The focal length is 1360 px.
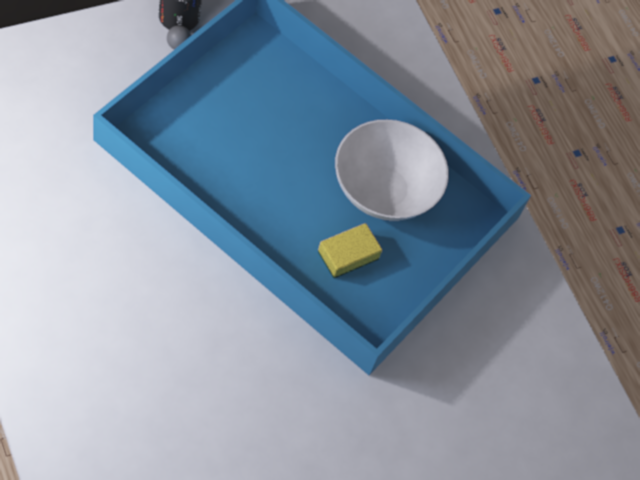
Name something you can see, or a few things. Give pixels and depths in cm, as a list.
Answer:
- bowl [391,169]: 228.9 cm

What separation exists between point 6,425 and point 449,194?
81.6 centimetres

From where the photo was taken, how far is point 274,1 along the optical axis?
7.700 feet

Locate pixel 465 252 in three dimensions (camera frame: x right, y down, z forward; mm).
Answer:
(239, 21, 2237)

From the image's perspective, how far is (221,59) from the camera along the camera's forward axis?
2.351 m

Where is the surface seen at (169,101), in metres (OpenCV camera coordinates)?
(-0.254, -0.233, 2.295)

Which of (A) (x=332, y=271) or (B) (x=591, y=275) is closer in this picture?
(A) (x=332, y=271)

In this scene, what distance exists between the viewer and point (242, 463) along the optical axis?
6.604 ft

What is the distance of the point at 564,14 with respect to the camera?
333.7cm

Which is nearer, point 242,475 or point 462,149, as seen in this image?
point 242,475

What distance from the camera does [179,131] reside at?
2269mm

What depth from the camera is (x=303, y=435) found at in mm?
2047

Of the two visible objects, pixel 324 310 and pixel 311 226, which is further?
pixel 311 226

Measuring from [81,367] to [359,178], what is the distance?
0.562 metres

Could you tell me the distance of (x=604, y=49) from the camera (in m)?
3.302

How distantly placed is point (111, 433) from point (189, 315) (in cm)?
22.6

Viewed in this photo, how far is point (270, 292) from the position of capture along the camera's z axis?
84.81 inches

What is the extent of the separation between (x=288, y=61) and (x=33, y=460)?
82.8 centimetres
